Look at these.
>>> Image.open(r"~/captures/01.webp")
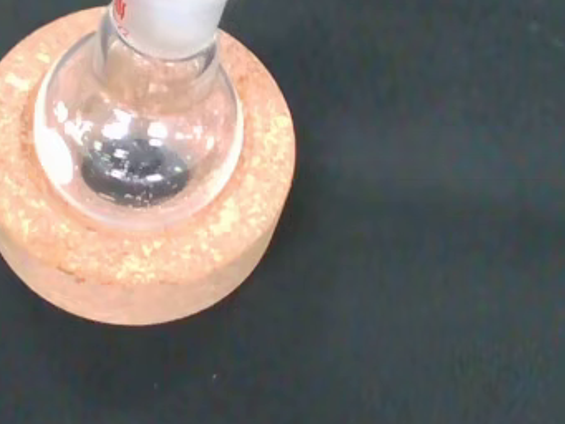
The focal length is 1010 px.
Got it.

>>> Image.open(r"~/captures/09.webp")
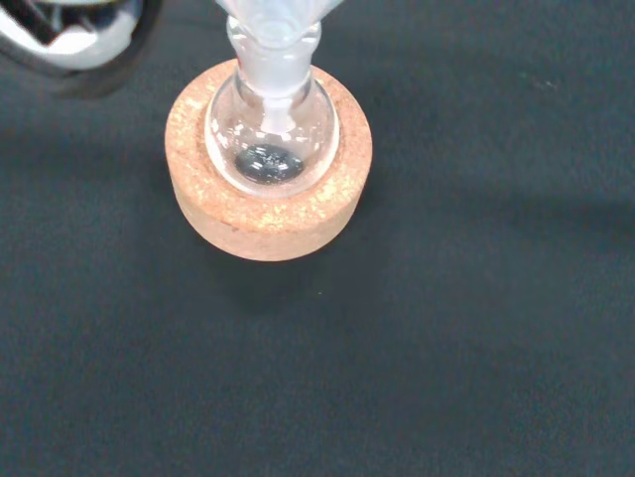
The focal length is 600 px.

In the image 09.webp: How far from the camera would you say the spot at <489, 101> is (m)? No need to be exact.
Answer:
0.28
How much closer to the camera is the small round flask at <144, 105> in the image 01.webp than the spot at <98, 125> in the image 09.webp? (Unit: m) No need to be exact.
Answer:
0.04
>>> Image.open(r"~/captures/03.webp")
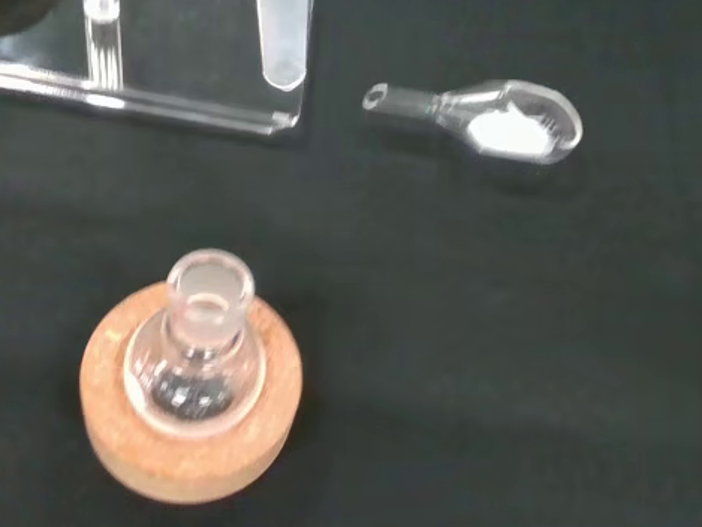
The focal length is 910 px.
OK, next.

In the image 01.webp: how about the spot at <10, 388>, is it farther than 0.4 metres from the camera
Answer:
Nope
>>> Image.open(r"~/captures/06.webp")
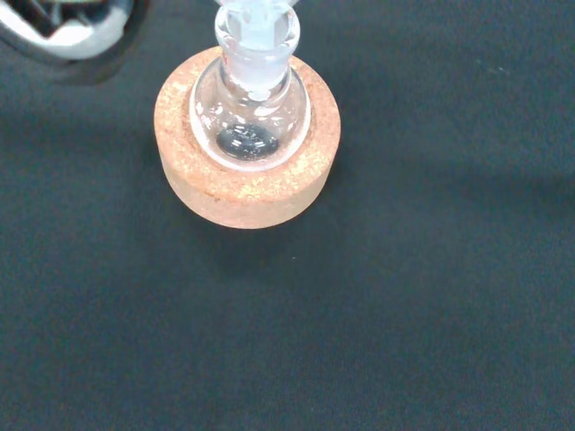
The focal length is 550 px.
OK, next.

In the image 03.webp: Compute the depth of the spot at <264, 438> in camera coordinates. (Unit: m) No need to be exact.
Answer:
0.32
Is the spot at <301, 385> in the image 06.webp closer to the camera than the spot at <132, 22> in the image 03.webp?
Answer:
Yep
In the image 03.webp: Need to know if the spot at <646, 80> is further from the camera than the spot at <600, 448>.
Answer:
Yep
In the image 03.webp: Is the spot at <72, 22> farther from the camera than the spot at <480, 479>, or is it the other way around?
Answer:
spot at <72, 22>
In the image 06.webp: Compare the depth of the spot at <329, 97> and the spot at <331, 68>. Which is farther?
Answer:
spot at <331, 68>
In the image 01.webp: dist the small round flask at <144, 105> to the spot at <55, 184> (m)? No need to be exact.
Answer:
0.03
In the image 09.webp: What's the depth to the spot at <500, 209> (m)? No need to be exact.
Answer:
0.26
